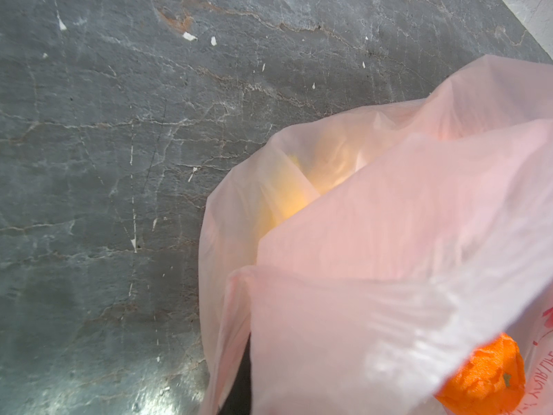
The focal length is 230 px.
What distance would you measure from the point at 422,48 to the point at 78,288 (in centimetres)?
31.9

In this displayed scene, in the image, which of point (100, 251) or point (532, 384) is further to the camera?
point (532, 384)

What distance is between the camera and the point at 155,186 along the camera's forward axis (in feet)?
0.392

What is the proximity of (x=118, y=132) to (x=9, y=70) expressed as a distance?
0.047 m

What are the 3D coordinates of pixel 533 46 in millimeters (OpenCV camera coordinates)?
(386, -227, 352)

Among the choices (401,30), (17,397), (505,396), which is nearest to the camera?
(17,397)

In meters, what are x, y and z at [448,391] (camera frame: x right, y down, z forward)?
(0.100, 0.100, 0.143)

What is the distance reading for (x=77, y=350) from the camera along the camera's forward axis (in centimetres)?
10.3

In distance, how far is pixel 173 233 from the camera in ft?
0.400

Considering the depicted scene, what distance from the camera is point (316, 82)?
0.168 metres

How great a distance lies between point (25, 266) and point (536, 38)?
2.073 feet

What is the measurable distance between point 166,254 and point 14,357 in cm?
6.6

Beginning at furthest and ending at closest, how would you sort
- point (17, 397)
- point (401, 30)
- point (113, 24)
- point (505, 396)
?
point (401, 30) > point (505, 396) > point (113, 24) > point (17, 397)

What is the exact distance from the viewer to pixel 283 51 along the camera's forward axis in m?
0.158

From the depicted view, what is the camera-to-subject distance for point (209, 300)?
0.417ft

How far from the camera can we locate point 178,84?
0.417 feet

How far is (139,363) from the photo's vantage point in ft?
0.369

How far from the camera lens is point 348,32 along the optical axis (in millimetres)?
186

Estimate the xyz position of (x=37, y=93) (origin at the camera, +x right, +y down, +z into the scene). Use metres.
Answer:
(-0.109, -0.049, 0.101)

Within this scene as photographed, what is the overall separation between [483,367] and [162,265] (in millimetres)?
193

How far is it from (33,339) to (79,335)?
0.016m

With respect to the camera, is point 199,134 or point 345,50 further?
point 345,50

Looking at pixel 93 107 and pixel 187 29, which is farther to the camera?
pixel 187 29
